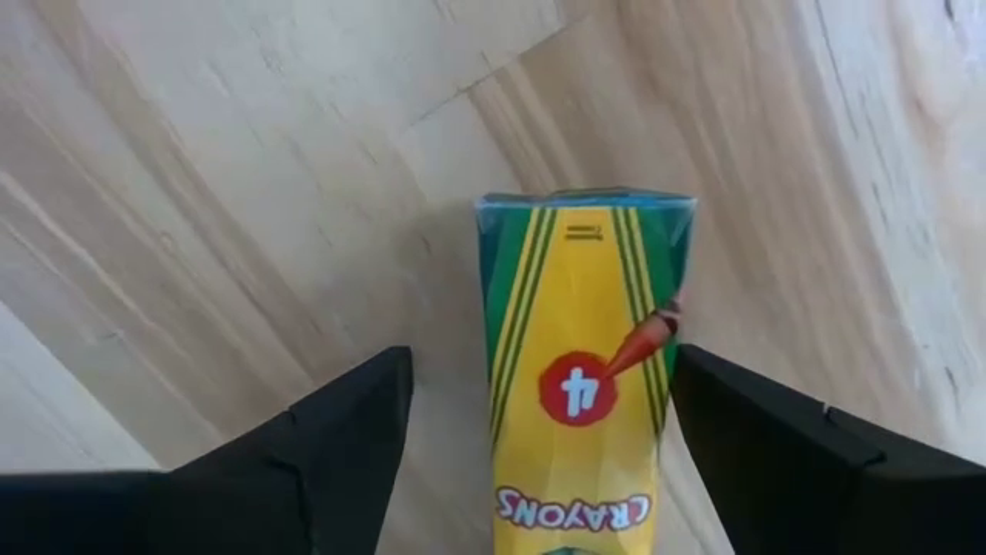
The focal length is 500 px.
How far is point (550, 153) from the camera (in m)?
0.095
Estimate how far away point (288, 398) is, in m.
0.109
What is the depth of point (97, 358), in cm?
10.5
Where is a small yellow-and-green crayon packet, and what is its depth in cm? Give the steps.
Pixel: (578, 309)
Edge pixels: (489, 371), (672, 371)
Size in the image = 672 - 489 = 183 px
True size ~ 3.1 cm
Distance = focal length * true size / size in the image = 500 * 3.1 / 183 = 8.5 cm
